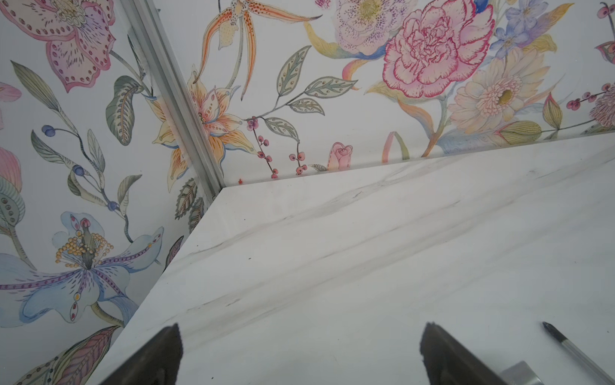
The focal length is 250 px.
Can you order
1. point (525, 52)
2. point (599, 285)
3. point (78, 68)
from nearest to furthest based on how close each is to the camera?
point (599, 285), point (78, 68), point (525, 52)

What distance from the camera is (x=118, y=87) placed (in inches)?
14.56

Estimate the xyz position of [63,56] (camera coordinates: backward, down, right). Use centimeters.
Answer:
(-30.0, -15.3, -29.6)

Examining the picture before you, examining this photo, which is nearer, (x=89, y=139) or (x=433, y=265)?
(x=433, y=265)

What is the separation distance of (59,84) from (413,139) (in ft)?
1.720

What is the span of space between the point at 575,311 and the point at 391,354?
147 millimetres

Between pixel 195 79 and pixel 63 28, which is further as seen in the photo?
pixel 195 79

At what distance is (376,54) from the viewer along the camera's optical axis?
0.416 meters

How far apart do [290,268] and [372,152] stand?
0.294 metres

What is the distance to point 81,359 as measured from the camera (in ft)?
0.917

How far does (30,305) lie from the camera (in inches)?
9.64

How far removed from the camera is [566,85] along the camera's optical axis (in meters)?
0.408

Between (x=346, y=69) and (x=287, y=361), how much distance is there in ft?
1.326

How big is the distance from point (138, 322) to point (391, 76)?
0.484 meters

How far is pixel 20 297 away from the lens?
23.8 centimetres

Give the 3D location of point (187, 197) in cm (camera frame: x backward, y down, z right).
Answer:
(-49.1, 1.0, -23.6)

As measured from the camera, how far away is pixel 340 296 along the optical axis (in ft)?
0.825

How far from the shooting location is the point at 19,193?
247 millimetres

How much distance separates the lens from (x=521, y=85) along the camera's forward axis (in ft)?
1.359

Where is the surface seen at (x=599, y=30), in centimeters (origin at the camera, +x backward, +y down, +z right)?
(-37.1, -21.5, 41.6)

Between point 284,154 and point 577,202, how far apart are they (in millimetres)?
431

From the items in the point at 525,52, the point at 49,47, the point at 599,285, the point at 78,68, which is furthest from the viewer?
the point at 525,52

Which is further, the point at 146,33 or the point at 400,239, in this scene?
the point at 146,33
